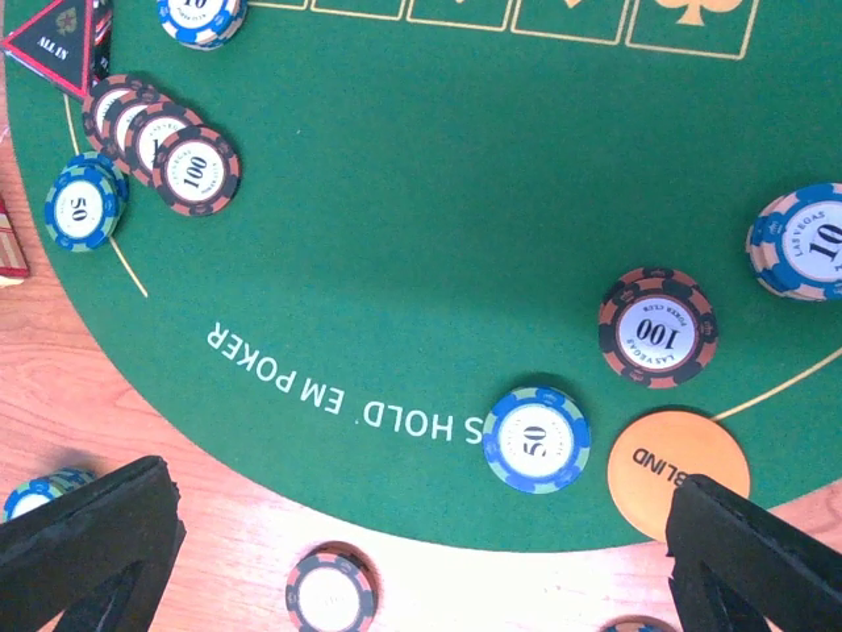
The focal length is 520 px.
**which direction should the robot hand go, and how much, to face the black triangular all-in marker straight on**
Left 7 inches / up 3 inches

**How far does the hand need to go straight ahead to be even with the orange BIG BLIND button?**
3 inches

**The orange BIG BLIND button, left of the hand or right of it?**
Right

